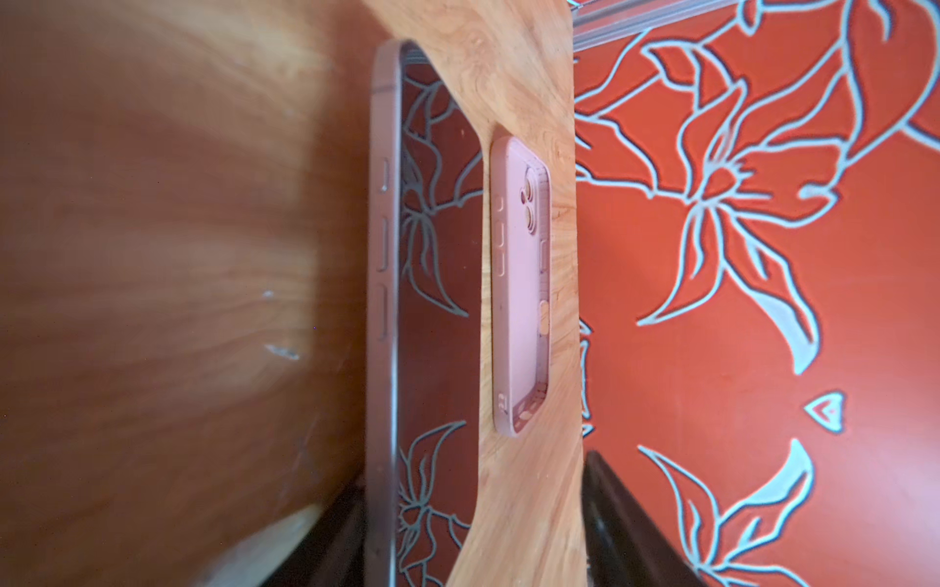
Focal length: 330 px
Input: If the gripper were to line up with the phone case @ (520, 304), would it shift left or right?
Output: right
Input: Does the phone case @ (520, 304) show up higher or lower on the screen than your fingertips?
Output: higher
